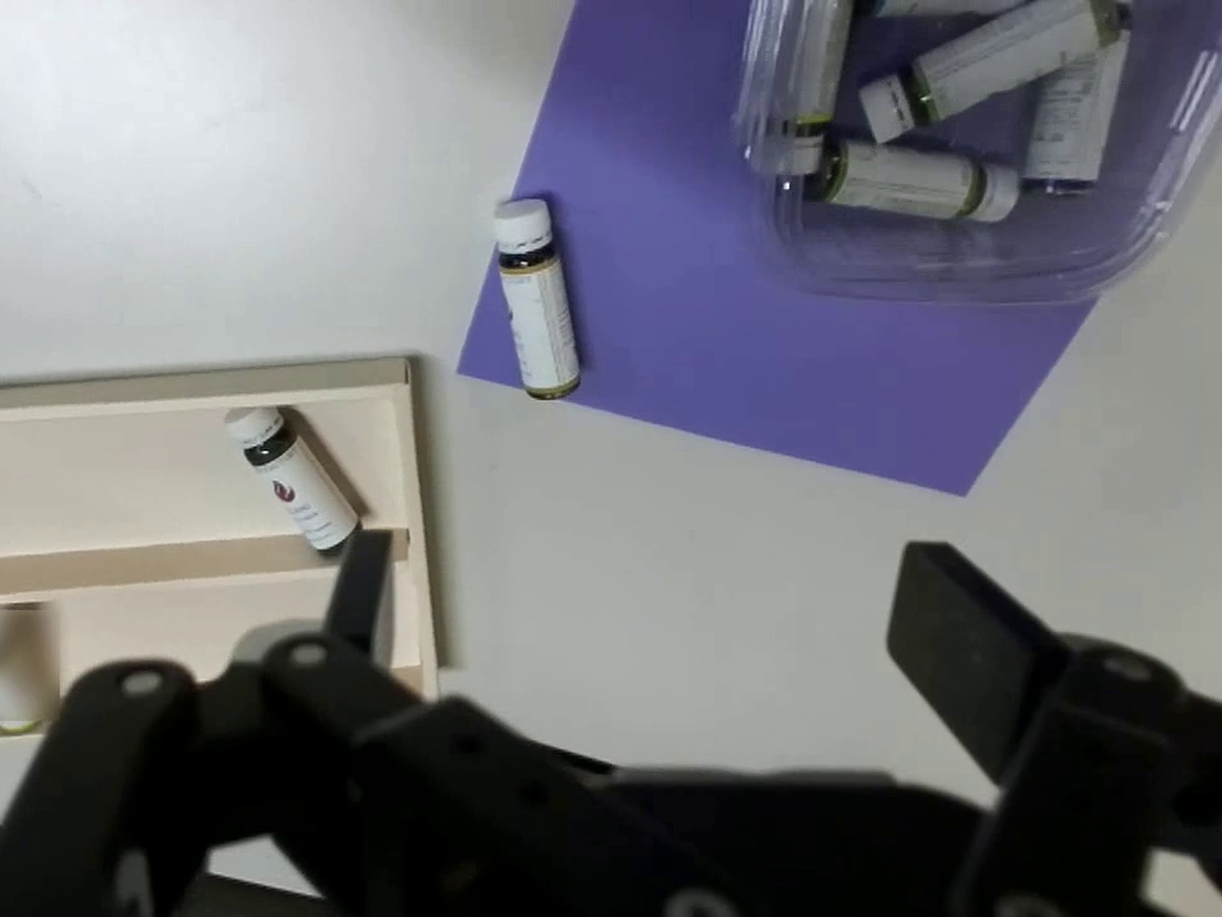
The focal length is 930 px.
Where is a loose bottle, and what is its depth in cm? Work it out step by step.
Pixel: (537, 312)
Endpoints: (515, 199), (556, 398)
Size in the image = sqrt((556 - 515)^2 + (398 - 199)^2) = 203 px
Real size ≈ 8.1 cm
Depth = focal length * real size / size in the image = 930 * 8.1 / 203 = 37.1 cm
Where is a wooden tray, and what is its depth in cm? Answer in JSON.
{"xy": [51, 492], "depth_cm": 41.6}
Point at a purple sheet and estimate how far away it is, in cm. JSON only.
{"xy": [800, 380], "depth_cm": 41.6}
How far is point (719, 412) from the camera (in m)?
0.422
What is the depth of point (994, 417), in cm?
43.4
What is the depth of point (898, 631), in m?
0.156
